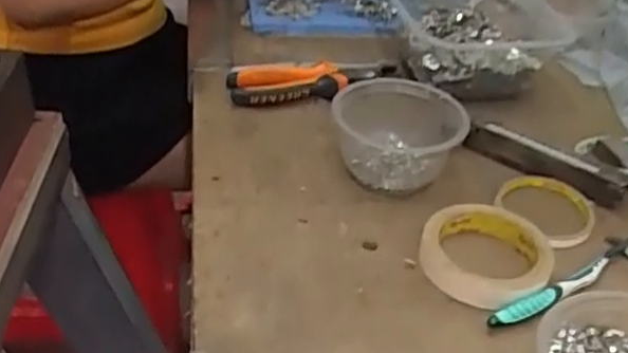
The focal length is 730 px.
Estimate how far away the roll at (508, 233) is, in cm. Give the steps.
Opposite edges: (418, 259), (555, 259)
Actual size across the line of sight ≈ 10.6 cm
Size in the image = 555 - 418 = 137 px
Depth = focal length * actual size / size in the image = 730 * 10.6 / 137 = 56.5 cm
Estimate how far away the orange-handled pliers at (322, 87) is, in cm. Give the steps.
Opposite edges: (227, 85), (396, 74)
Actual size across the line of sight ≈ 17.5 cm
Size in the image = sqrt((396 - 227)^2 + (85 - 74)^2) = 169 px
Depth = focal length * actual size / size in the image = 730 * 17.5 / 169 = 75.6 cm
